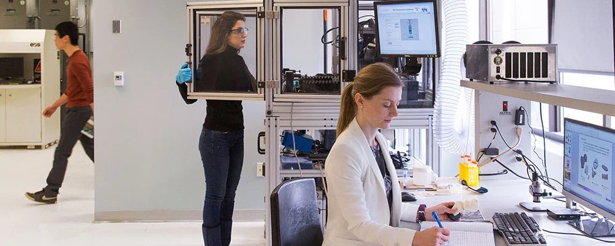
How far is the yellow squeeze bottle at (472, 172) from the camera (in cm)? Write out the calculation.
Edge pixels: (474, 161), (472, 187)
True span ≈ 11.9 cm
Span in pixels = √((474 - 472)² + (187 - 161)²) = 26 px
Focal length ≈ 660 px
Distance from the camera = focal length · true span / span in pixels = 660 · 11.9 / 26 = 302.1 cm
